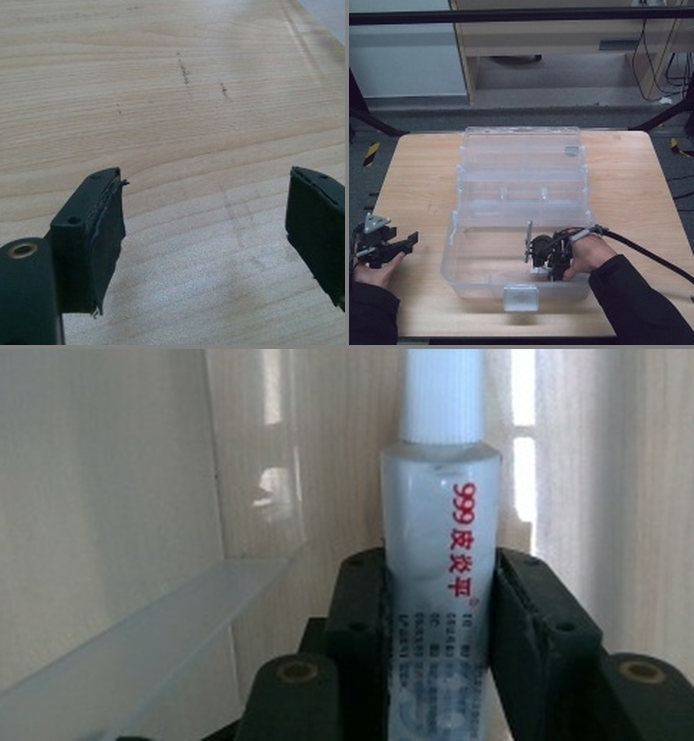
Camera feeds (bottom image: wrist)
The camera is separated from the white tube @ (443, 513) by 8.3 centimeters.
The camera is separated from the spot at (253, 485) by 12.3 centimeters.
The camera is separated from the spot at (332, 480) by 12.1 centimeters.
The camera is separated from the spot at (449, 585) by 8.6 centimeters.
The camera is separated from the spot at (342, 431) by 11.9 centimeters.
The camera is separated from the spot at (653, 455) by 11.2 centimeters.
